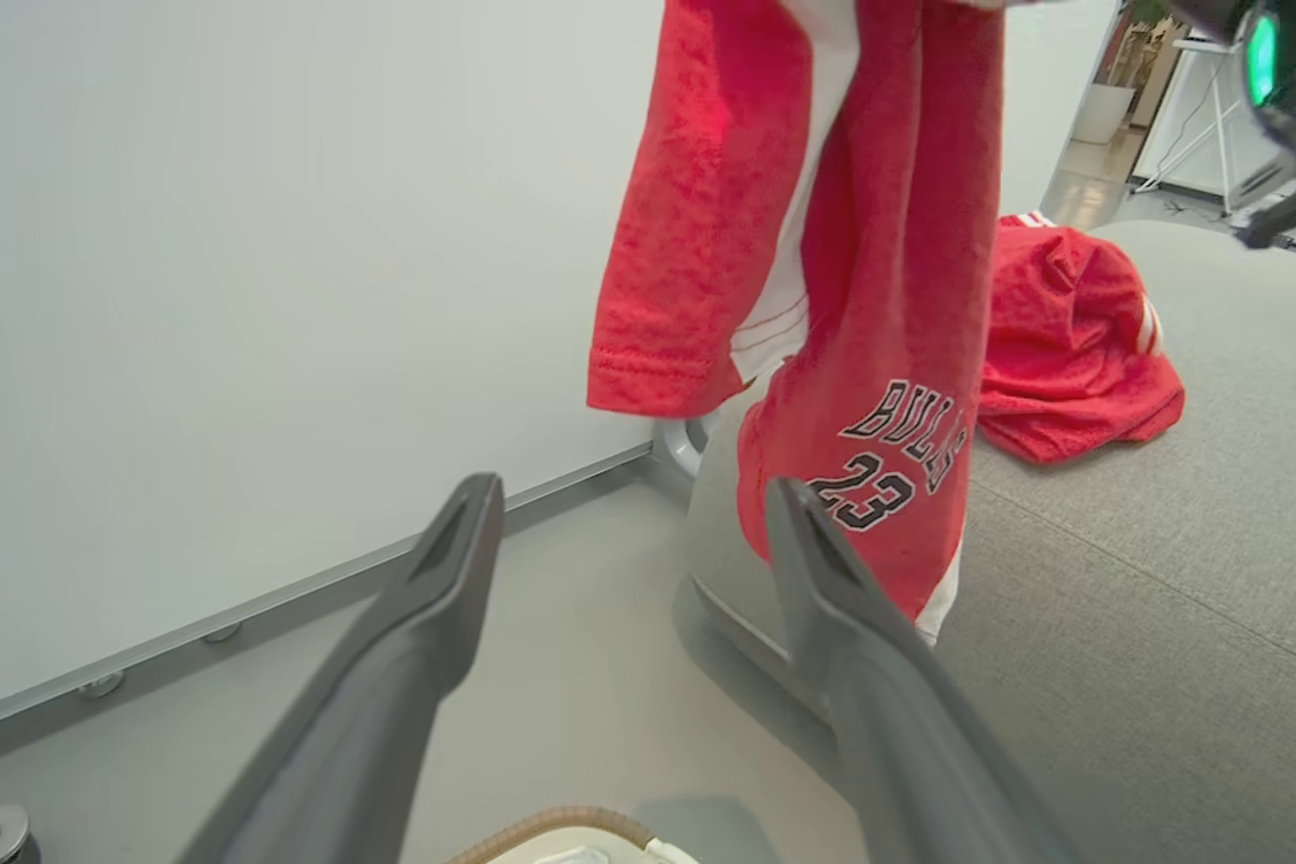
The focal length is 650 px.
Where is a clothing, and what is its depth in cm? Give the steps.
Location: (861, 212)
Endpoints: (606, 271), (986, 317)
Apparent size = √((986 - 606)² + (317 - 271)²) = 383 px
Real size ≈ 11.0 cm
Distance from the camera = focal length × real size / apparent size = 650 × 11.0 / 383 = 18.7 cm
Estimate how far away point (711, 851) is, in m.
0.540
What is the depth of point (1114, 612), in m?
0.375
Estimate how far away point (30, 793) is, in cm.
52.4
